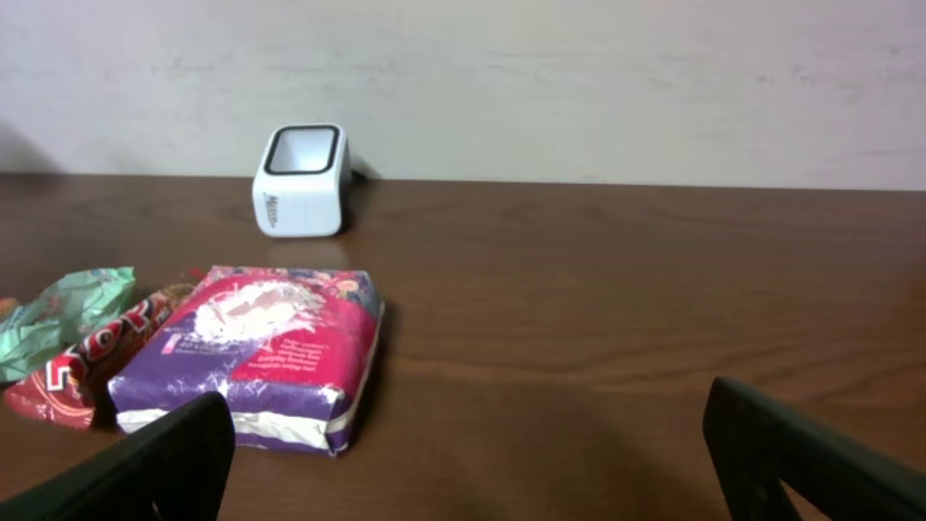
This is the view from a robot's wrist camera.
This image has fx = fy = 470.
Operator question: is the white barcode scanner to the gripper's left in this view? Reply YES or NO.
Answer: YES
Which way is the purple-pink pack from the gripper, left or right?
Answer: Left
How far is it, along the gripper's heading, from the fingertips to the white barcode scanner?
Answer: 38.7 centimeters
